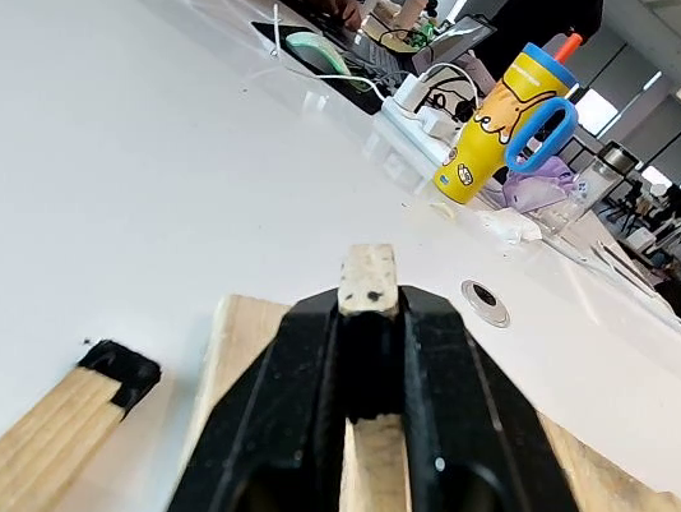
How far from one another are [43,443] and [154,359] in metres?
0.049

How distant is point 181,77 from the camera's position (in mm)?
384

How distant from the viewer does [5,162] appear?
0.211 meters

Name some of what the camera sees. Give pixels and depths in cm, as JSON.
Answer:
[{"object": "crossbar", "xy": [370, 278], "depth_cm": 8.4}]

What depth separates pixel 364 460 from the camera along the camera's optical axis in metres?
0.083

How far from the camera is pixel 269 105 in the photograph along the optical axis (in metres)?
0.450

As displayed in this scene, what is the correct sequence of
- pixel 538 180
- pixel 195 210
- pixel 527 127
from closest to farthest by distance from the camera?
1. pixel 195 210
2. pixel 527 127
3. pixel 538 180

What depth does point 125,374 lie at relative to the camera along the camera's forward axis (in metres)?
0.153

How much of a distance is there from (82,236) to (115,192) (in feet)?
0.142

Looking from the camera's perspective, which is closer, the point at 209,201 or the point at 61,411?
the point at 61,411

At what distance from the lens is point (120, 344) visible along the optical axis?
0.170m

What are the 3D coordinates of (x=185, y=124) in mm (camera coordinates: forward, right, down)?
(326, -124, -105)

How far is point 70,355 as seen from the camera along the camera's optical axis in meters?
0.158

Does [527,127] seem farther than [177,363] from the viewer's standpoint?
Yes

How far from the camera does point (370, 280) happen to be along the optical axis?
3.29 inches

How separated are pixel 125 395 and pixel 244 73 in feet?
1.402

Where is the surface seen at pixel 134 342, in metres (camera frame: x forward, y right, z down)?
(0.173, -0.089, 0.038)

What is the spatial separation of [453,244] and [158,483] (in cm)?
36.7
